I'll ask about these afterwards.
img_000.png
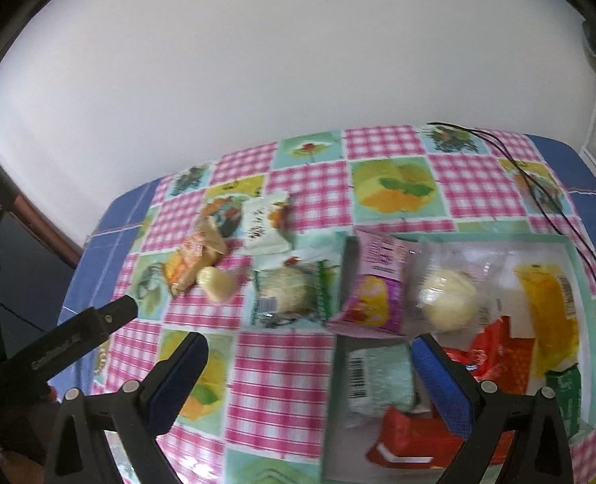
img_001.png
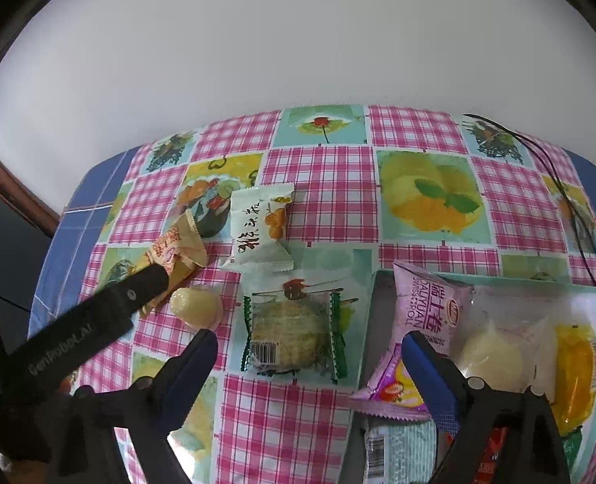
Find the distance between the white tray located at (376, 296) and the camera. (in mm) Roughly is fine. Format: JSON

{"estimate_mm": 158}

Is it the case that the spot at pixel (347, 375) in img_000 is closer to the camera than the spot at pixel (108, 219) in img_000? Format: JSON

{"estimate": true}

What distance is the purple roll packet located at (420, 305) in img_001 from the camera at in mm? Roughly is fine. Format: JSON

{"estimate_mm": 131}

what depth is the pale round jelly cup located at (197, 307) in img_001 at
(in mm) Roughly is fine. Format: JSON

{"estimate_mm": 185}

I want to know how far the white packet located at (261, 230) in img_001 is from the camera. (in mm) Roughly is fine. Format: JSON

{"estimate_mm": 213}

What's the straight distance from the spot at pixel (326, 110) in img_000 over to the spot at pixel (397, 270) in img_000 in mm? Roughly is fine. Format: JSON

{"estimate_mm": 324}

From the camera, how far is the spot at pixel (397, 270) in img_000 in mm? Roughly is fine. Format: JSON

{"estimate_mm": 185}

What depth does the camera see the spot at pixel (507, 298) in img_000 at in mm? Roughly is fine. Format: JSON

{"estimate_mm": 150}

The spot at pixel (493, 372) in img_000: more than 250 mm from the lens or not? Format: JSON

{"estimate": false}

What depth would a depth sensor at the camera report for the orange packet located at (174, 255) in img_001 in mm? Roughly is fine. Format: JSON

{"estimate_mm": 206}

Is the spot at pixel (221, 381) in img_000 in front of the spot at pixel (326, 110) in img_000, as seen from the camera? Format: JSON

{"estimate": true}

